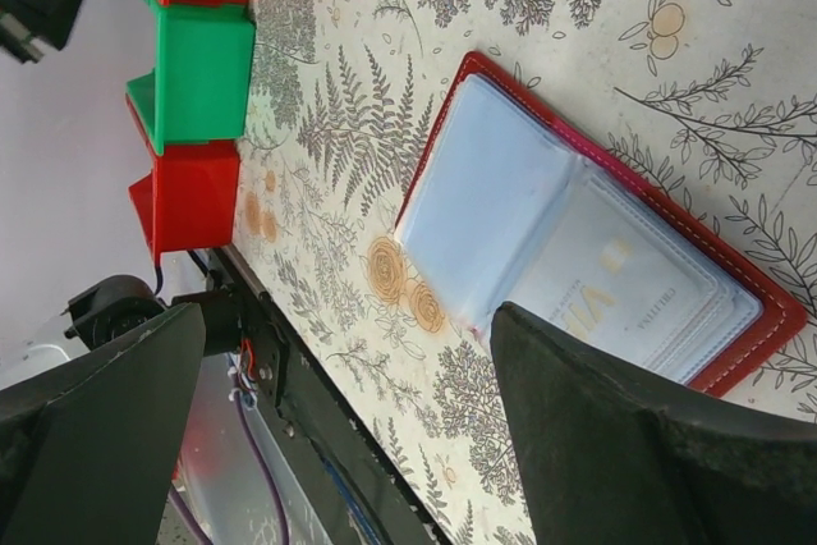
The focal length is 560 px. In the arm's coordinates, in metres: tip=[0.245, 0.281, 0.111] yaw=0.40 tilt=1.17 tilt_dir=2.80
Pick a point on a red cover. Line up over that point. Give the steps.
Red cover: pixel (784, 317)
Going straight down, the gripper lands at: (580, 268)
Offset right in the image ≈ 0.060 m
Offset up in the image ≈ -0.002 m
Image right, in the arm's axes = (cos(yaw), sin(yaw)) = (cos(0.40), sin(0.40)) = (0.921, 0.389)
Image up, in the arm's axes = (-sin(yaw), cos(yaw)) = (-0.389, 0.921)
Move = offset right · image right + offset up · image up = 0.060 · (0.921, 0.389) + (-0.002) · (-0.389, 0.921) = (0.056, 0.021) m
New position = tip + move = (0.245, 0.281) + (0.056, 0.021) = (0.301, 0.302) m
Distance to move = √(0.056² + 0.021²) = 0.060 m
Lined up before moving (within 0.02 m)? 0.060 ≥ 0.02, so no
